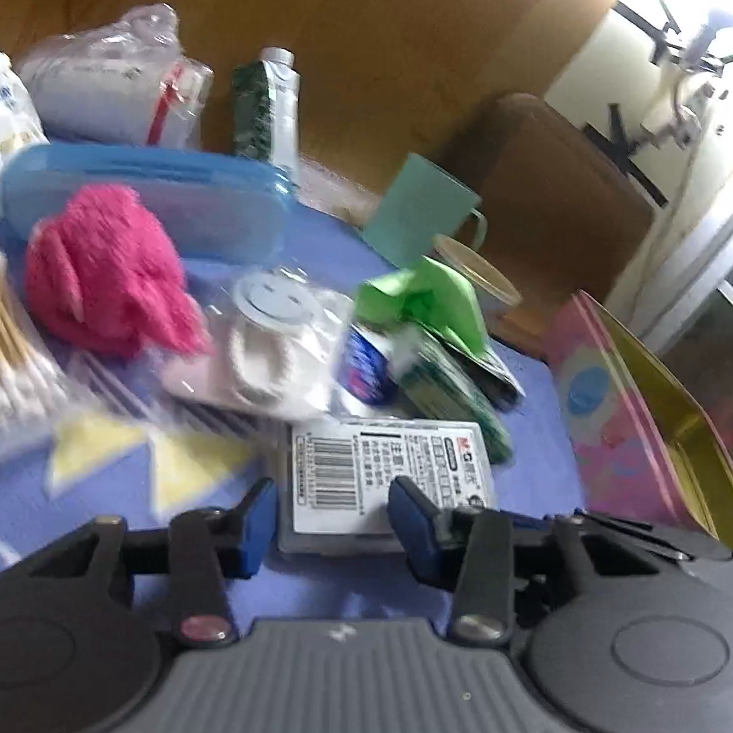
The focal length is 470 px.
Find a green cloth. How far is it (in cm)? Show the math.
Location: (429, 294)
Endpoints: (366, 281), (482, 316)
Span in the image = sqrt((482 - 366)**2 + (316 - 281)**2) = 121 px
True span ~ 7.5 cm
Distance = focal length * true span / span in the image = 470 * 7.5 / 121 = 29.1 cm
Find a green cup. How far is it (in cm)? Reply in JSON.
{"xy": [425, 202], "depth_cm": 39.7}
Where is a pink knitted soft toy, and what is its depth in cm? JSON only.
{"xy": [104, 269], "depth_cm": 14.1}
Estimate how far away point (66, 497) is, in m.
0.122
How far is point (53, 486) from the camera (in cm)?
12.2
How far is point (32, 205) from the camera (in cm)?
16.3
